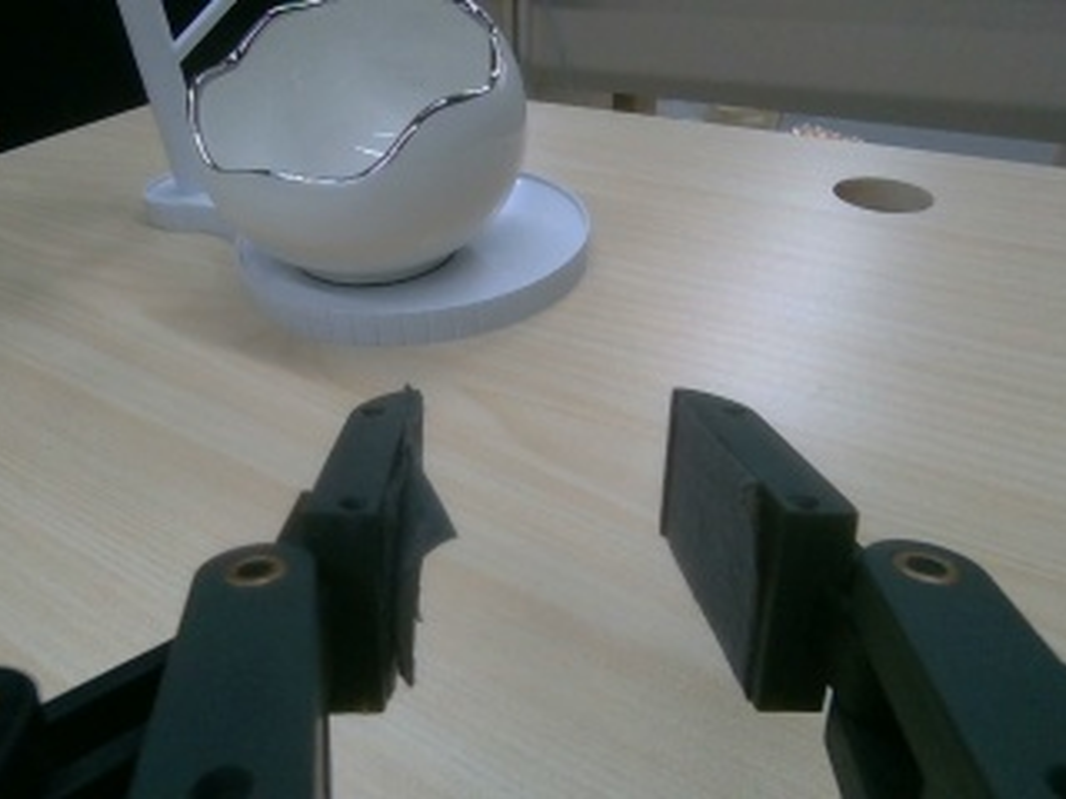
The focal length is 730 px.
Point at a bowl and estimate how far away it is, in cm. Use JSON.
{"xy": [358, 108], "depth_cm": 33.7}
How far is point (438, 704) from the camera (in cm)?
17.2
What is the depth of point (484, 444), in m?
0.245
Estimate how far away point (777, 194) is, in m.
0.396
